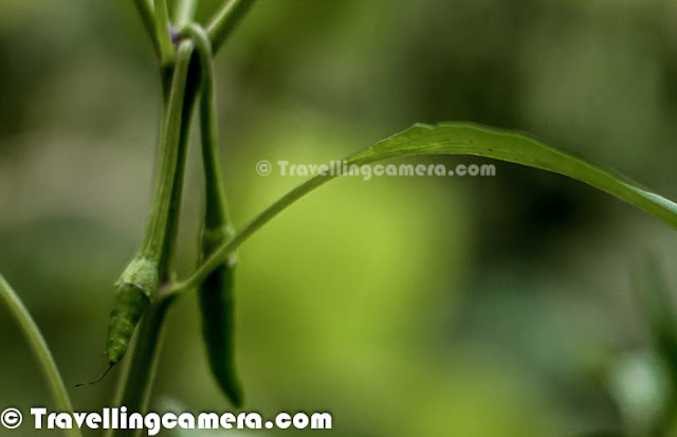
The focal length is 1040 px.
The real-world width of the drooping pod at (213, 237) is close to 0.4 centimeters.
Tip to tip, the green stem at (167, 162) measures about 3.0 centimeters.
The straight-line distance between the drooping pod at (213, 237) and the green stem at (167, 162) is 1.4 centimeters.
A gripper closing on the green stem at (167, 162) needs an opening of about 0.3 centimeters.
